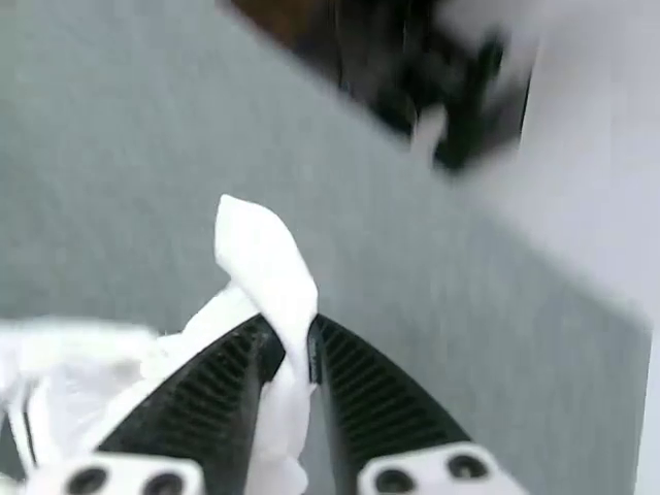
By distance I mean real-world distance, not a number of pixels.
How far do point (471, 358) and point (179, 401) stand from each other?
1.274ft

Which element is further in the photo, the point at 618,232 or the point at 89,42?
the point at 618,232

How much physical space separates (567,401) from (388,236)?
0.24m

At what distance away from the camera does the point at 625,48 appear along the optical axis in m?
0.79

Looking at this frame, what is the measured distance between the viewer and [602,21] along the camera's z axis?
0.88 m

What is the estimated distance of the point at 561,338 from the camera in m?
0.48

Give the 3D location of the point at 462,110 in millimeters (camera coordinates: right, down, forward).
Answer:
(314, -296, 1068)

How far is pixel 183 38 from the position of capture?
41.0 centimetres

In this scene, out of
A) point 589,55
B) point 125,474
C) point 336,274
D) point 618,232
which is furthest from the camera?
point 589,55

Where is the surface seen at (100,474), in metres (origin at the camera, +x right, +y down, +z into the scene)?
(-0.035, 0.037, 0.074)

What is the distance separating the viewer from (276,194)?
40.2 centimetres

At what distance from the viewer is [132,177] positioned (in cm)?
36.0

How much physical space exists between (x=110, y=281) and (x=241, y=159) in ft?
0.47

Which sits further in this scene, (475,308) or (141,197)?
(475,308)

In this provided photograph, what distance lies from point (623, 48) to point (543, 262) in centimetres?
53.3

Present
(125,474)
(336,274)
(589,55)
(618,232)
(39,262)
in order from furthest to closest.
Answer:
(589,55) > (618,232) > (336,274) > (39,262) > (125,474)

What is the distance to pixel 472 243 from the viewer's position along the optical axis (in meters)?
0.47

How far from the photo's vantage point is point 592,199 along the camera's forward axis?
2.245 feet

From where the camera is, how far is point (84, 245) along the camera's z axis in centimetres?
33.3

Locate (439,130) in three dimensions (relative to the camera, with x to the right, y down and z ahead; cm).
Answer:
(25.9, -24.8, 104.9)

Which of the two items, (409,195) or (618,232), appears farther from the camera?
(618,232)

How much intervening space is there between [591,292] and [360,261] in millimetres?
279

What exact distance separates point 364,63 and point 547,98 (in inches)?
19.94
